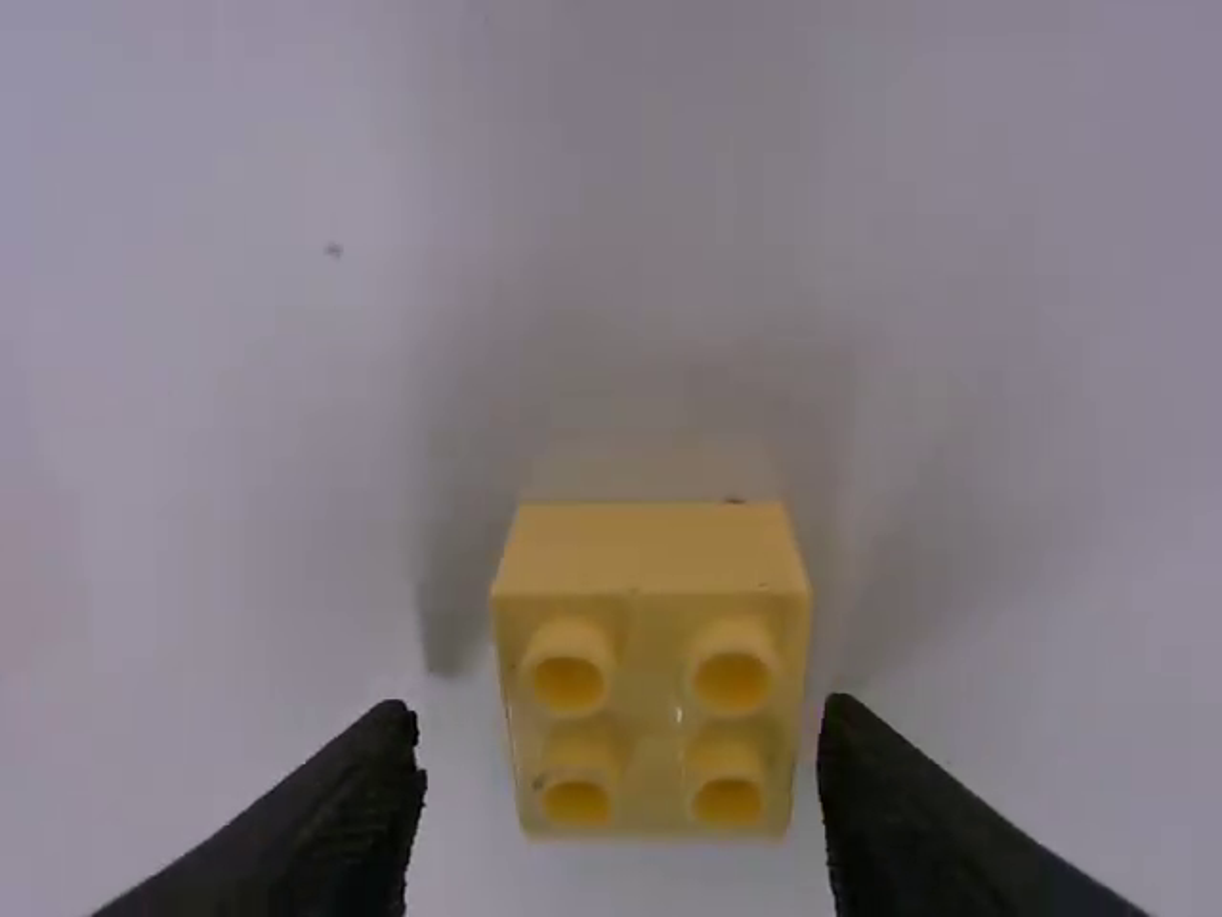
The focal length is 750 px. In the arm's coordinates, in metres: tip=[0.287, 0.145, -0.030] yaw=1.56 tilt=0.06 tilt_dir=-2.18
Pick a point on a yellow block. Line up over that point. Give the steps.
Yellow block: pixel (650, 671)
Spot straight below the gripper: (618, 741)
Gap right in the picture ≈ 0.004 m
Gap up in the picture ≈ 0.021 m
Picture right, in the arm's axes = (cos(yaw), sin(yaw)) = (cos(1.56), sin(1.56)) = (0.011, 1.000)
Picture up, in the arm's axes = (-sin(yaw), cos(yaw)) = (-1.000, 0.011)
Move = gap right × picture right + gap up × picture up = 0.004 × (0.011, 1.000) + 0.021 × (-1.000, 0.011) = (-0.021, 0.004) m
New position = tip + move = (0.287, 0.145) + (-0.021, 0.004) = (0.266, 0.149) m
Distance to move = √((-0.021)² + 0.004²) = 0.021 m
Lined up to begin with (within 0.02 m)? 0.021 ≥ 0.02, so no
